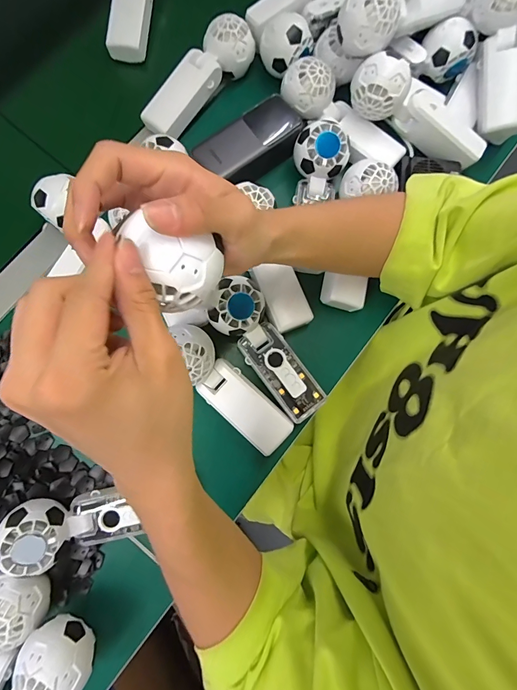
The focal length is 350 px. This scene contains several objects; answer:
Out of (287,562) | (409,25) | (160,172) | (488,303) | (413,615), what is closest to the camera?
(160,172)

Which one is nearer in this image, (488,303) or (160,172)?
(160,172)

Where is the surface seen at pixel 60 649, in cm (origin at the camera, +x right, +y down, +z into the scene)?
(-17.0, 25.9, 30.5)

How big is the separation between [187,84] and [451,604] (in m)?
0.524

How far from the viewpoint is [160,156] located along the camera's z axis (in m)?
0.177

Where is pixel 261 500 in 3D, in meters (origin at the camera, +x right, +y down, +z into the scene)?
(0.002, 0.224, 0.524)

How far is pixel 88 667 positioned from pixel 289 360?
335mm

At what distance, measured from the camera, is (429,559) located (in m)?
0.227

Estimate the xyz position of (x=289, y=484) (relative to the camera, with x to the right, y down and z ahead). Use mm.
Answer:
(42, 196, 512)

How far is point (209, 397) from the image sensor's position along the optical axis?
14.55 inches

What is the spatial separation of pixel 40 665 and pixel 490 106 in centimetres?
70.0

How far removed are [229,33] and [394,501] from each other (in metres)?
0.512

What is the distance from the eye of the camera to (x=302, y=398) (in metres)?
0.381

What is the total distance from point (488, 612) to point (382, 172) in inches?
14.61

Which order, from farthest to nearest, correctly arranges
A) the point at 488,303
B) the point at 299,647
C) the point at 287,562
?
the point at 287,562 > the point at 488,303 > the point at 299,647

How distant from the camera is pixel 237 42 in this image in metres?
0.389

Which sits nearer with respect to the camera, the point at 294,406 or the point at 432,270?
the point at 432,270

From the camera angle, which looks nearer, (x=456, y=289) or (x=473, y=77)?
(x=456, y=289)

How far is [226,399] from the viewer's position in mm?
370

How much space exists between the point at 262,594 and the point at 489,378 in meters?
0.231

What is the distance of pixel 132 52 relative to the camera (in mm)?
414

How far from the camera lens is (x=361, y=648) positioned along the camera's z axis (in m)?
0.242

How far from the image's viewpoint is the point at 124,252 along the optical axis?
0.164 meters
